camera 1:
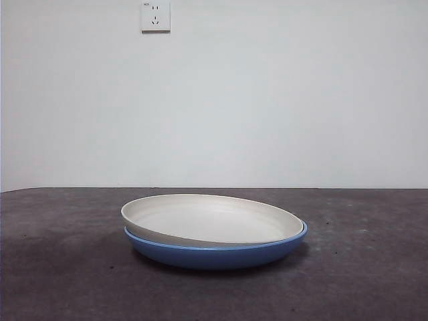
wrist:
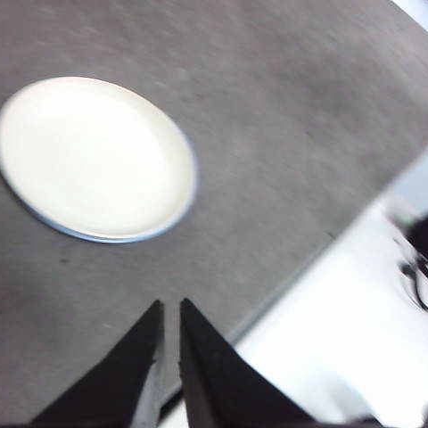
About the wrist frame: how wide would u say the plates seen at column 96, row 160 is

8.7 in

